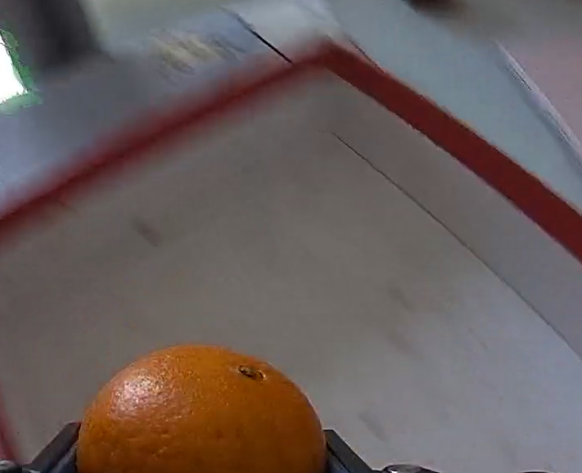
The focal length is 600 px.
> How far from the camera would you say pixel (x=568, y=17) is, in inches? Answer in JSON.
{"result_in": 18.4}
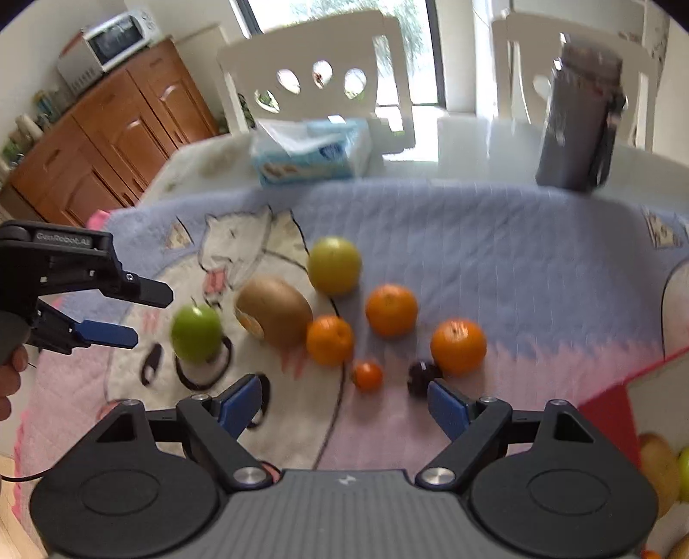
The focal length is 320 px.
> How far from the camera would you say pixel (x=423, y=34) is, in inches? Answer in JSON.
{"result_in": 48.1}
